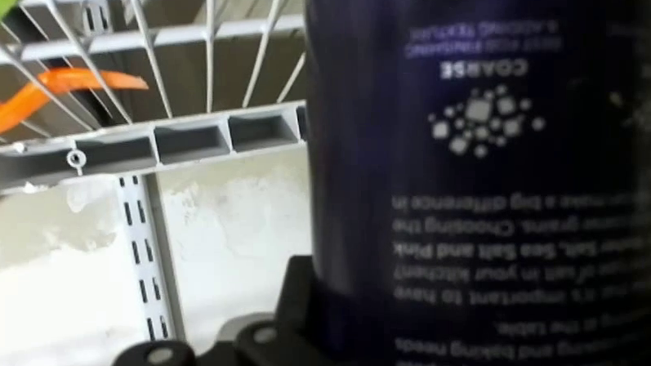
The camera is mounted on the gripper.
the surface at (55, 349) z-depth = 49.4 cm
d(the surface at (11, 179), the surface at (587, 243)) = 38.9 cm
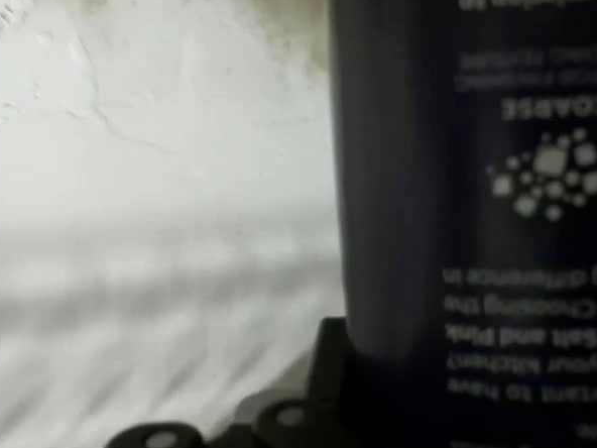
the surface at (277, 66) z-depth = 34.9 cm
d(the surface at (277, 66), the surface at (471, 385)) = 26.4 cm
